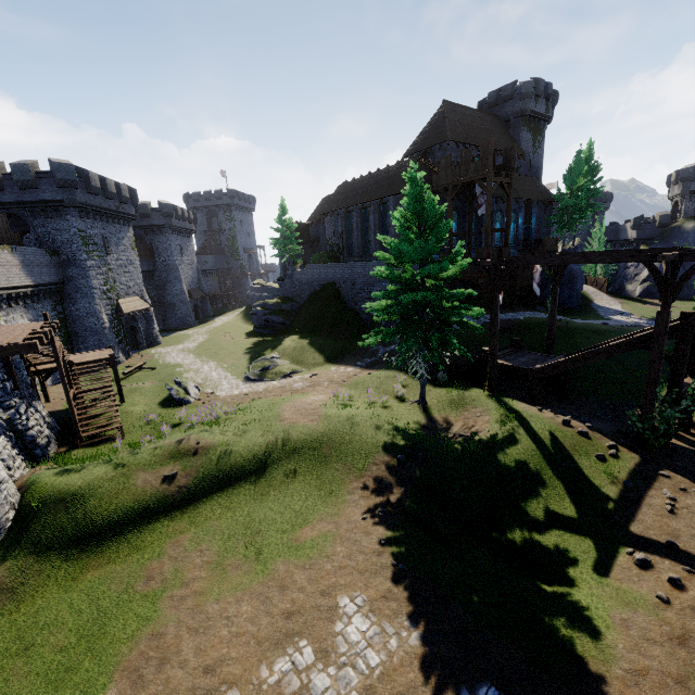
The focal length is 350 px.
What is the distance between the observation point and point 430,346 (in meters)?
15.1

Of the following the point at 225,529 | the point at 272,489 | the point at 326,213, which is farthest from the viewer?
the point at 326,213

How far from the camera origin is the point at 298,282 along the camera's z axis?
4331 cm

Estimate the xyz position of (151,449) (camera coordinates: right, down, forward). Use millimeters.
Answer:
(-7892, 4088, 13992)

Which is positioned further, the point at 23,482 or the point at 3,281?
the point at 3,281

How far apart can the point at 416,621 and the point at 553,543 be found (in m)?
4.59

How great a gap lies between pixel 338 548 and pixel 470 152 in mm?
30217

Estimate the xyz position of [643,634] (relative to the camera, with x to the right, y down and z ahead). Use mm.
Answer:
(5795, 5624, 6805)

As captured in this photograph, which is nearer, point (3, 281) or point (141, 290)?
point (3, 281)

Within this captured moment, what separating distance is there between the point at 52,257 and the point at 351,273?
24970 mm

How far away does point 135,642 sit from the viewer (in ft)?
26.0

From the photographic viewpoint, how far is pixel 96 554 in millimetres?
10352

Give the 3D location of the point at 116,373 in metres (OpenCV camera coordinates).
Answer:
(-14.28, 1.58, 21.50)

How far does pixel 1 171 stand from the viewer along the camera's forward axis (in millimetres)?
27391

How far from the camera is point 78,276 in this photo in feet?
97.6

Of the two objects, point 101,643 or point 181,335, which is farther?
point 181,335

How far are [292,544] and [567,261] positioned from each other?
1416cm

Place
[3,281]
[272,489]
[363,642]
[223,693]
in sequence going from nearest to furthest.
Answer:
[223,693], [363,642], [272,489], [3,281]

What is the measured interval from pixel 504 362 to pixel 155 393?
73.4ft

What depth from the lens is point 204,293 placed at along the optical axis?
2283 inches

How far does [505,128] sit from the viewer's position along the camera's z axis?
1811 inches

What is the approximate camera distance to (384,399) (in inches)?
723

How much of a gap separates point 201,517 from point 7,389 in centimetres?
1037
